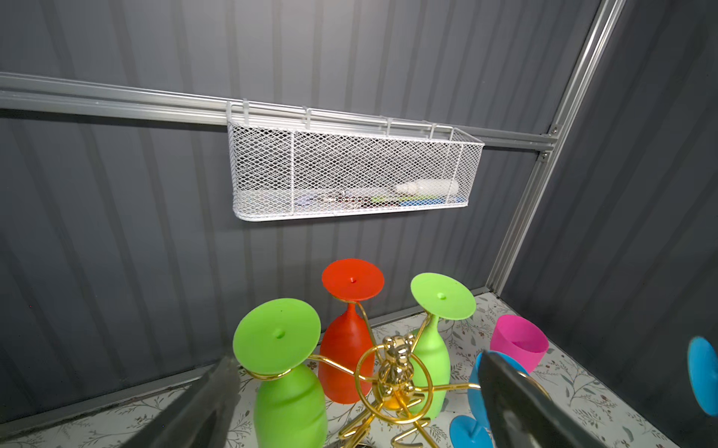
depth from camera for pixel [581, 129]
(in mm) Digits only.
631
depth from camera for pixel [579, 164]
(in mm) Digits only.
638
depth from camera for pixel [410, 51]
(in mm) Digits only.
427
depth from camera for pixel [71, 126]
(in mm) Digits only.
300
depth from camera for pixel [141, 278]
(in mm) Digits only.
404
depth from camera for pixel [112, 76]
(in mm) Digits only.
297
